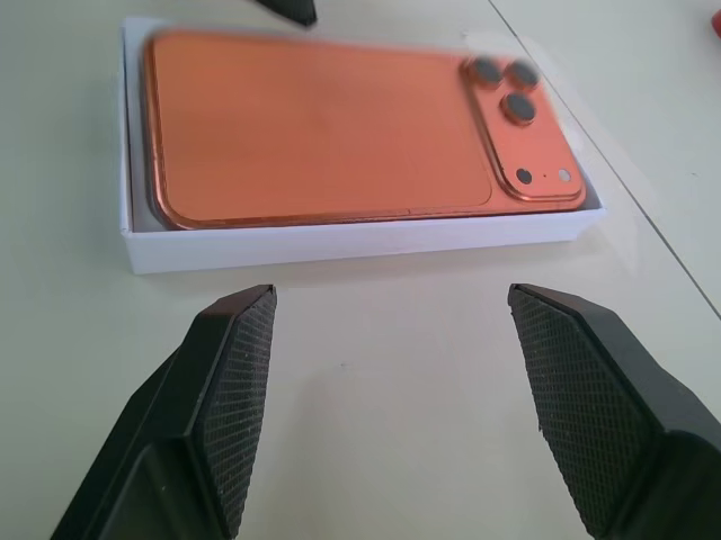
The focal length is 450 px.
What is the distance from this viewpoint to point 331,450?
0.12 metres

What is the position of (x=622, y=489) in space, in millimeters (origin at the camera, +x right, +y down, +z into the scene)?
(37, 31, 61)

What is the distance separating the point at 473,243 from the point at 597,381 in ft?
0.45

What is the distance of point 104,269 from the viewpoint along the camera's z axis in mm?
151

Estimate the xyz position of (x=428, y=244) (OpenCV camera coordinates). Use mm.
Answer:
(31, -10, 187)

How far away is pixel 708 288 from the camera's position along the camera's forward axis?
0.23 metres

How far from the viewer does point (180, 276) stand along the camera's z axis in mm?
157

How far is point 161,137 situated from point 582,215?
177 millimetres

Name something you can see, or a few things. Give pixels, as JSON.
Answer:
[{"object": "orange phone", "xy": [327, 129]}]

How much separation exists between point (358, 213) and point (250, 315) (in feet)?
0.28

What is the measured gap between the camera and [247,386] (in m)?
0.08

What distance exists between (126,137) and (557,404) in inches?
6.12

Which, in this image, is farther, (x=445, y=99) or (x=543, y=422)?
(x=445, y=99)

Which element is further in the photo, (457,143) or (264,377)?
(457,143)

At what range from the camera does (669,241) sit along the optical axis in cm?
24.0

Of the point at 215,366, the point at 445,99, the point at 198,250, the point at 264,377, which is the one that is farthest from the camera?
the point at 445,99

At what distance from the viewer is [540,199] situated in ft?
0.63

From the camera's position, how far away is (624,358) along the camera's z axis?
6.5cm
